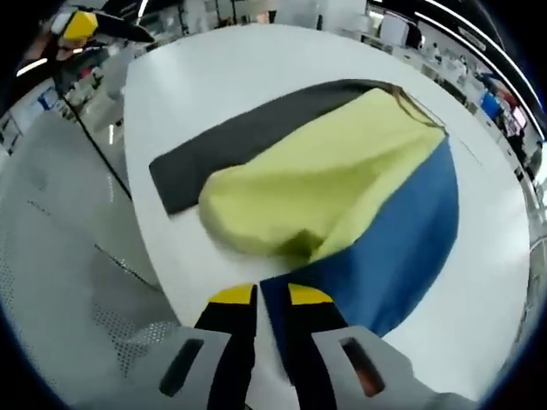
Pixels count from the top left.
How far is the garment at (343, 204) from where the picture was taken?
11.7 centimetres
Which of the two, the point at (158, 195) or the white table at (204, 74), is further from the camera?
the white table at (204, 74)
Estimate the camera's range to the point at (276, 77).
28.2 centimetres
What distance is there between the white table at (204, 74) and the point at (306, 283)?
43.2 centimetres
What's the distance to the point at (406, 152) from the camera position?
15.0 centimetres
